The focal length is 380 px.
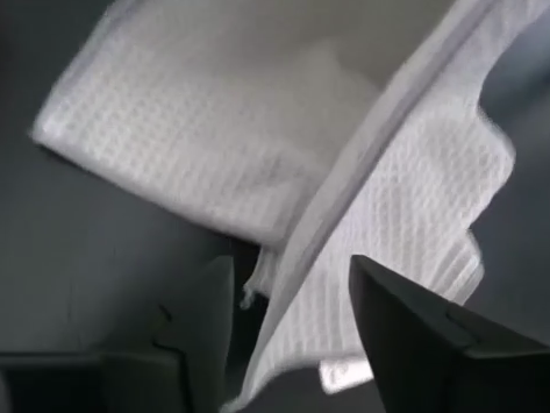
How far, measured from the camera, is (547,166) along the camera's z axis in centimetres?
31.8

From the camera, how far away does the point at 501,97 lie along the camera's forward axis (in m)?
0.32

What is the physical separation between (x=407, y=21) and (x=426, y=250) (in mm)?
181

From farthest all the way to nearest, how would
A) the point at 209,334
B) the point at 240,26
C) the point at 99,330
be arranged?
the point at 240,26 → the point at 99,330 → the point at 209,334

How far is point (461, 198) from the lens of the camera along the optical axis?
257mm

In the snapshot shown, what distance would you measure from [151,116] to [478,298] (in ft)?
0.79

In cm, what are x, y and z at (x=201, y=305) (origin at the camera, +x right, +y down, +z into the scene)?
(-1.4, 1.9, 7.3)

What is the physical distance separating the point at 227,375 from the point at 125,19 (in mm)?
211

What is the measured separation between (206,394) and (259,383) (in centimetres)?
12.8

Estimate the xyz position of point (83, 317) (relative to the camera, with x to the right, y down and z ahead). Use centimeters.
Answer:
(-9.3, 5.3, 17.6)

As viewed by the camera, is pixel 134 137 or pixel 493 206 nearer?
pixel 134 137

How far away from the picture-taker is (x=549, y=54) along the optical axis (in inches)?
14.13

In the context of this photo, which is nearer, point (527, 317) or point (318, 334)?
point (318, 334)

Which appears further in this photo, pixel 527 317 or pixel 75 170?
pixel 527 317

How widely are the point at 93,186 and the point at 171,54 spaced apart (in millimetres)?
91

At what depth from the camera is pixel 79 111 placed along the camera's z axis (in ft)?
0.65

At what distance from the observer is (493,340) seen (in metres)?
0.06

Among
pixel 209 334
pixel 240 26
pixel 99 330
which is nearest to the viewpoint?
pixel 209 334

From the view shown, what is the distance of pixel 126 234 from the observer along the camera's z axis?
0.19 metres

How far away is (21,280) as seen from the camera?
0.560 ft

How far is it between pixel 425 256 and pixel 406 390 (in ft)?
0.60

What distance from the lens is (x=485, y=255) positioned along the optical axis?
271 mm

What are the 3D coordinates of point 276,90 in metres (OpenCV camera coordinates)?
(0.000, -0.073, 0.238)
